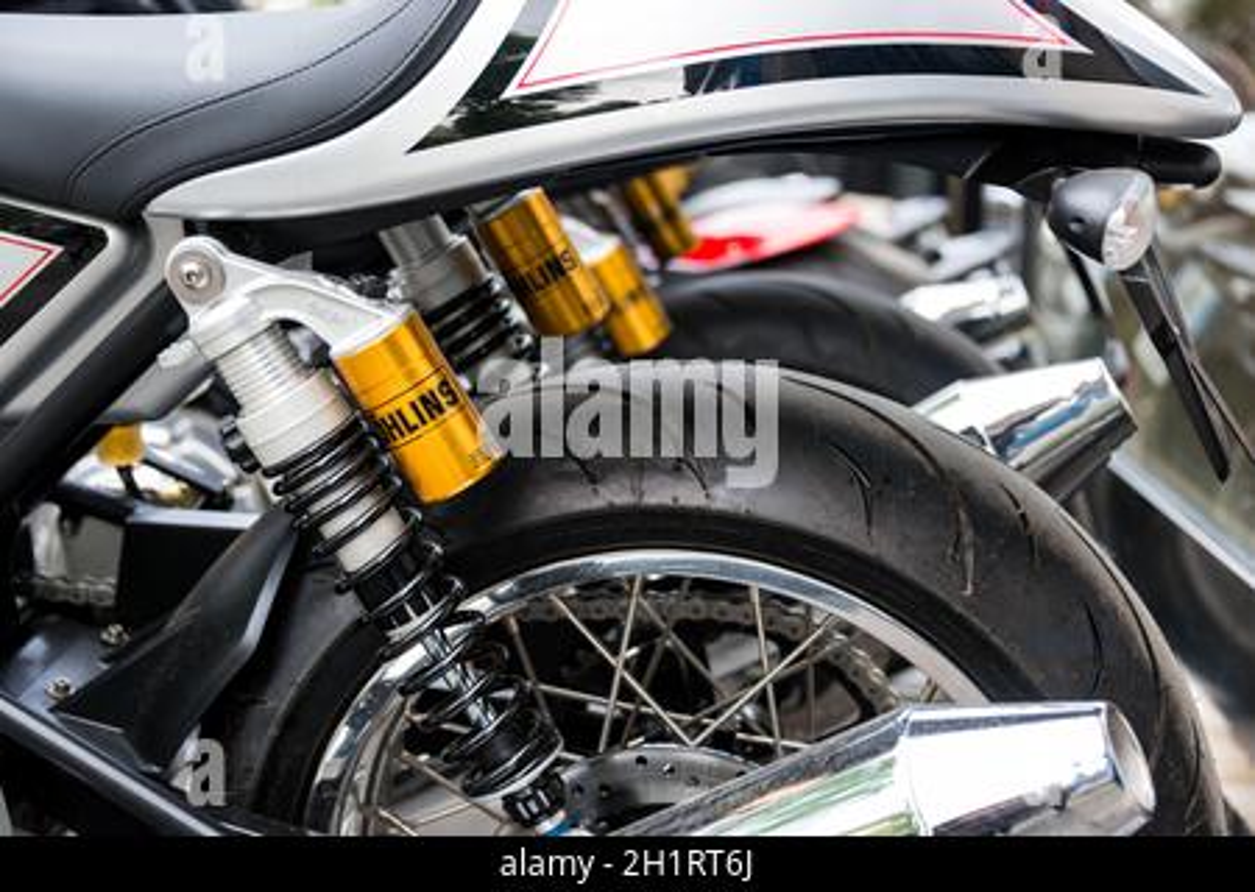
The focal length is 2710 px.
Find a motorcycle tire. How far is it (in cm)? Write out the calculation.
Position in the image: (799, 522)
Edge pixels: (280, 606), (1116, 572)
Span in the image = sqrt((1116 - 280)^2 + (606 - 572)^2) = 837 px
Physical span ≈ 51.9 cm
Depth = focal length * physical span / span in the image = 2710 * 51.9 / 837 = 168.0 cm
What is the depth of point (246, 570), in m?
1.754
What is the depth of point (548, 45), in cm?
160.4
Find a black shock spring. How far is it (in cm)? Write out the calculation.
Position in the image: (428, 623)
Edge pixels: (316, 444), (548, 818)
Span in the image = sqrt((548 - 316)^2 + (818 - 444)^2) = 440 px
Physical span ≈ 27.0 cm
Depth = focal length * physical span / span in the image = 2710 * 27.0 / 440 = 166.3 cm
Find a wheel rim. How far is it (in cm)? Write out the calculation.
Position in the image: (561, 589)
Edge pixels: (322, 756), (902, 623)
Span in the image = sqrt((902 - 322)^2 + (756 - 623)^2) = 595 px
Physical span ≈ 38.1 cm
Depth = focal length * physical span / span in the image = 2710 * 38.1 / 595 = 173.5 cm
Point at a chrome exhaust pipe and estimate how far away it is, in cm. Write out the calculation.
Position in the image: (941, 781)
Edge pixels: (623, 832), (1142, 759)
Span in the image = sqrt((1142 - 623)^2 + (832 - 759)^2) = 524 px
Physical span ≈ 29.8 cm
Depth = focal length * physical span / span in the image = 2710 * 29.8 / 524 = 154.1 cm
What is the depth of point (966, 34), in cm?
159.5
